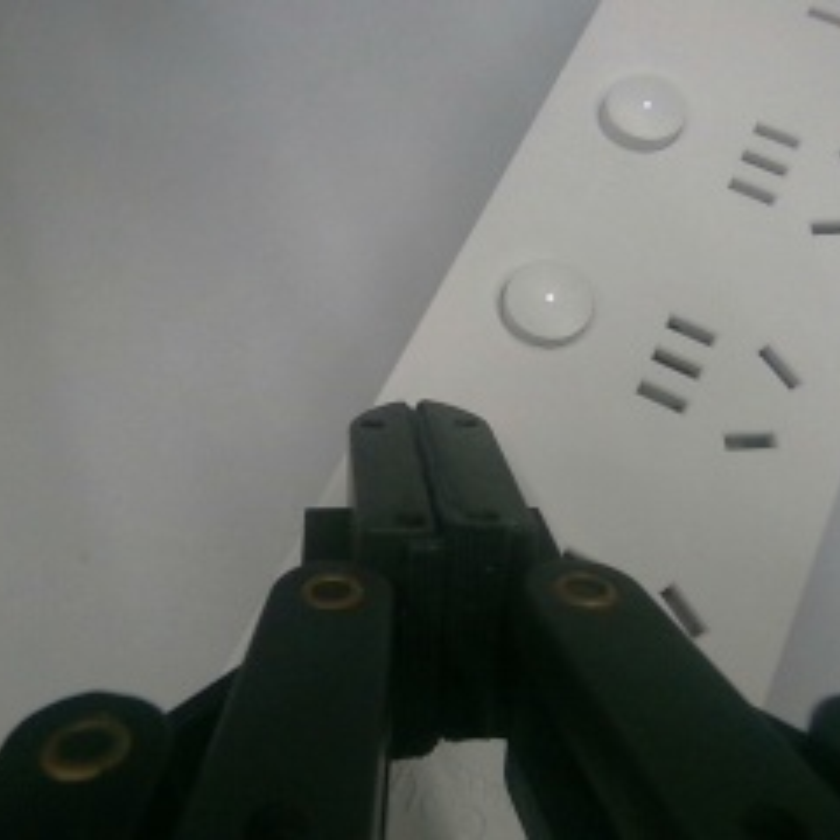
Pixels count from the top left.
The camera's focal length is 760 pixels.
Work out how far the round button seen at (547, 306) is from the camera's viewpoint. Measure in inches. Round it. Close to 5 in.
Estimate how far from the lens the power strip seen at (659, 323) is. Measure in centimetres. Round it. It's 12 cm away.
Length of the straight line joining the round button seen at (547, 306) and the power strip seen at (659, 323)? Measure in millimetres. About 18 mm.
